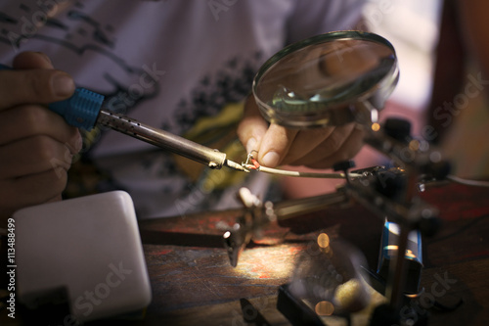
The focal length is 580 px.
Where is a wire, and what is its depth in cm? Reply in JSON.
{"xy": [292, 173], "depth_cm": 37.1}
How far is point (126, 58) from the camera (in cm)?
50.4
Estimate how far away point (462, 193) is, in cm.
47.7
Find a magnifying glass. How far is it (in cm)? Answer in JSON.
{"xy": [327, 80], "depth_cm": 34.5}
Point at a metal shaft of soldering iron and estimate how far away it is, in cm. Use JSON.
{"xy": [165, 139], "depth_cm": 35.8}
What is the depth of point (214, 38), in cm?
53.7
